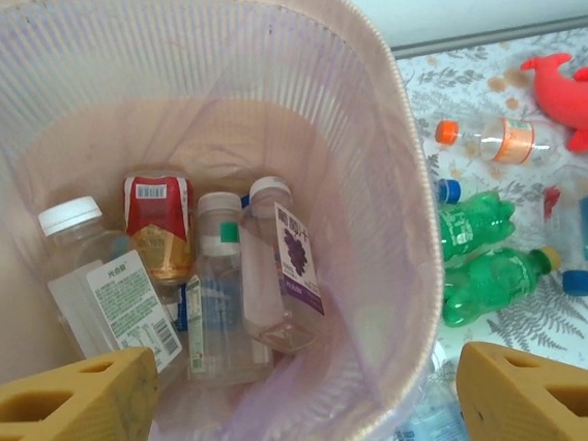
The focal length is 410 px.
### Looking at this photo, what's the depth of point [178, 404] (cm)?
29.3

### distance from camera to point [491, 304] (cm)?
43.2

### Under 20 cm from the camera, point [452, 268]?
no

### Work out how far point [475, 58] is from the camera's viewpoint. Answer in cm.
62.6

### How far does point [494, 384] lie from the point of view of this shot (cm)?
7.7

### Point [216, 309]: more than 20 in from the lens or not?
no

